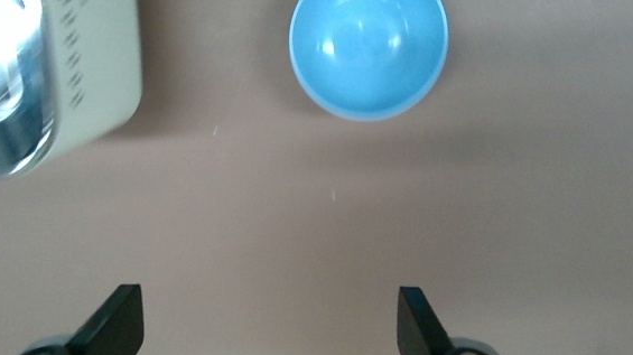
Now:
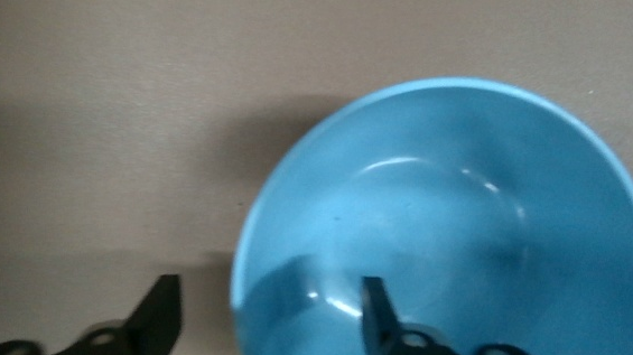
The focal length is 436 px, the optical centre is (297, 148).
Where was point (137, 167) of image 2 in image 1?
[238, 19]
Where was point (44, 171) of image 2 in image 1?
[199, 26]
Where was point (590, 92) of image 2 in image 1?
out of view
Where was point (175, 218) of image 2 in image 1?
[257, 40]
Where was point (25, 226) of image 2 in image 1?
[195, 51]
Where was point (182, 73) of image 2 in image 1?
out of view
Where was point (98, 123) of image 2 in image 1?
[219, 2]
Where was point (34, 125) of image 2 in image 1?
[192, 6]
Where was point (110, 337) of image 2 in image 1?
on the gripper
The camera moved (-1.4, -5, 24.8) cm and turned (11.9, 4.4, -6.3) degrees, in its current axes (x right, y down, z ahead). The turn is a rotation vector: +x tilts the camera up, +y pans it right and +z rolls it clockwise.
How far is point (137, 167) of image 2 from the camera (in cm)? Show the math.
Match in image 1: (238, 19)
Lens distortion: small
Without the rotation = (238, 19) rotated by (-11.9, -4.4, 6.3) degrees = (216, 105)
Disparity in x = 216 − 137 = 79 px
Pixels from centre = 216 − 297 = -81 px
Depth = (focal length × move right − pixels from centre × move ahead) / disparity = (436 × (-1.4) − (-81) × 24.8) / 79 = (-610.4 − (-2008.8)) / 79 = 1398.4 / 79 = 17.7 cm
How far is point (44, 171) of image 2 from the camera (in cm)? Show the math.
Match in image 1: (199, 26)
Lens distortion: small
Without the rotation = (199, 26) rotated by (-11.9, -4.4, 6.3) degrees = (176, 107)
Disparity in x = 176 − 44 = 132 px
Pixels from centre = 176 − 297 = -121 px
Depth = (focal length × move right − pixels from centre × move ahead) / disparity = (436 × (-1.4) − (-121) × 24.8) / 132 = (-610.4 − (-3000.8)) / 132 = 2390.4 / 132 = 18.1 cm
